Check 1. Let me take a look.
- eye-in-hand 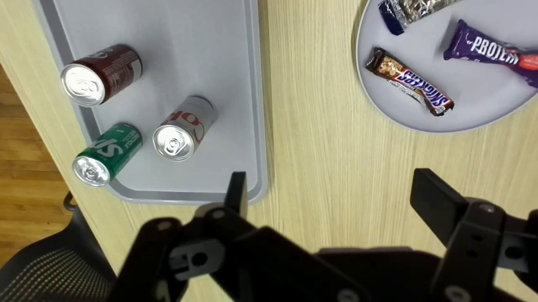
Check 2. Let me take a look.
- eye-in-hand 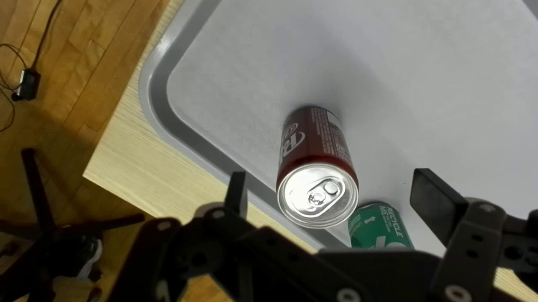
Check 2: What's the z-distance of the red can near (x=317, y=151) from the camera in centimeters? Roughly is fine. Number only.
21
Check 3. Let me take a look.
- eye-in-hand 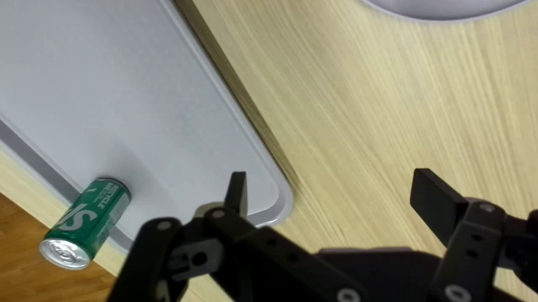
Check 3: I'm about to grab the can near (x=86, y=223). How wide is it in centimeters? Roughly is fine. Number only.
6
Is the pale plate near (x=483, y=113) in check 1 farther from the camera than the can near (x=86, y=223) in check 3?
Yep.
